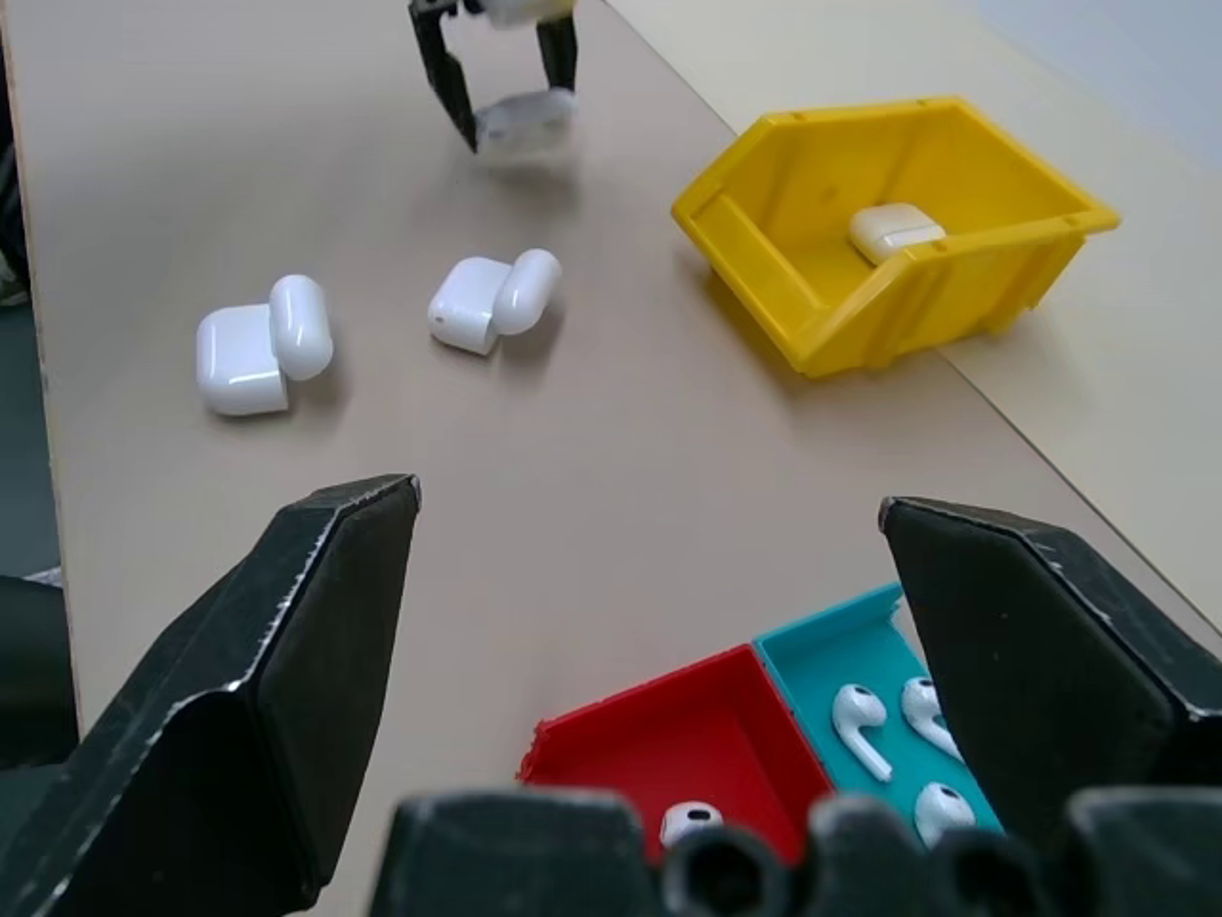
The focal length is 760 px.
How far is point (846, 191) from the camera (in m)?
0.401
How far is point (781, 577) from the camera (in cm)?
27.4
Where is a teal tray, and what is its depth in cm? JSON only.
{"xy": [846, 644], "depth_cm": 25.7}
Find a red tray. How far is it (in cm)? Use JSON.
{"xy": [707, 734], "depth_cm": 22.8}
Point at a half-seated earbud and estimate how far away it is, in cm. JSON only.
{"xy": [940, 810], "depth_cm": 21.9}
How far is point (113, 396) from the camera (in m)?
0.279
